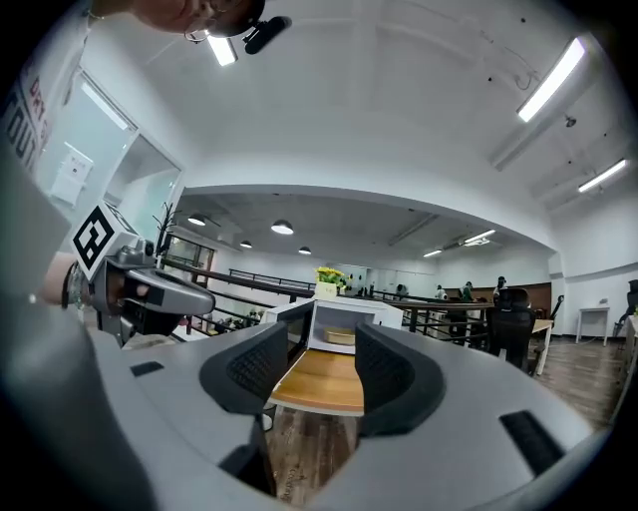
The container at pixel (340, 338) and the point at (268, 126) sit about 8.7 feet from each other.
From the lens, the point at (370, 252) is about 17.2 feet away.
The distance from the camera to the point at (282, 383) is 1.2 feet.
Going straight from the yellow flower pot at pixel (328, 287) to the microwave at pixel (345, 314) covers 0.7 feet.
